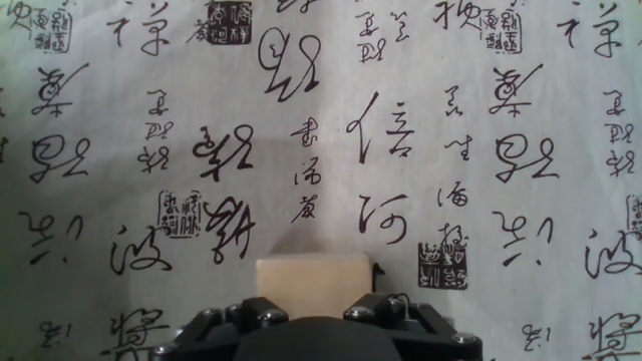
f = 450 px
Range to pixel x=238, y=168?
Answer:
Approximately 0.299 m.
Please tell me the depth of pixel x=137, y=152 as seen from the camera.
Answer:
Depth: 0.300 m.
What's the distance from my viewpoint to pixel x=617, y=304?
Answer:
0.292 m, roughly.
